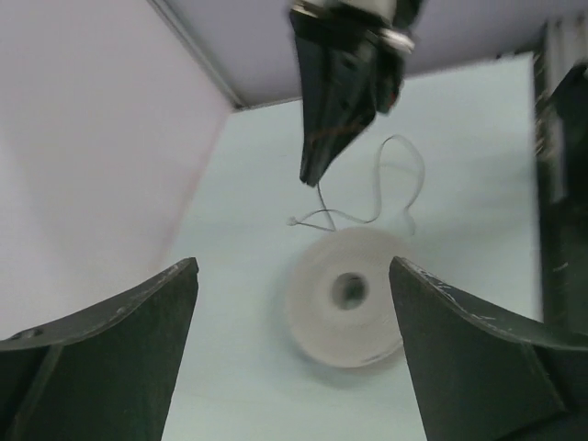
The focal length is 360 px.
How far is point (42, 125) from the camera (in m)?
0.61
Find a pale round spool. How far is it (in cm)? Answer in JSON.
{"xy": [340, 305], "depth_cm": 48.7}
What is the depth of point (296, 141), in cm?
78.5
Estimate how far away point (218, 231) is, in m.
0.76
